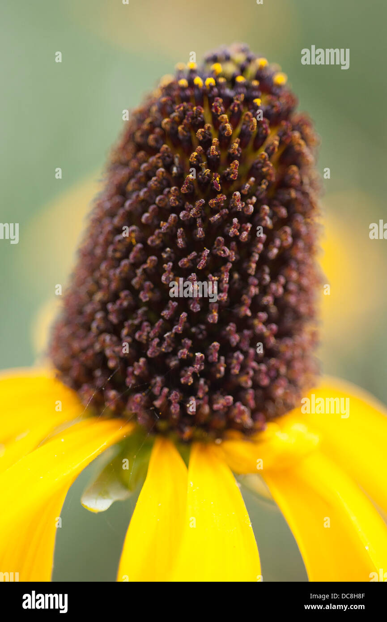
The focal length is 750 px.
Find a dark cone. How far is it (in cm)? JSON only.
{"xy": [206, 232], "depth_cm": 8.0}
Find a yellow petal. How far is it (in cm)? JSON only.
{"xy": [157, 518], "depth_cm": 7.0}
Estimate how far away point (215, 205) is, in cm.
7.9
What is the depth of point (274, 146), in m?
0.082
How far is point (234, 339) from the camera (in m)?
0.080
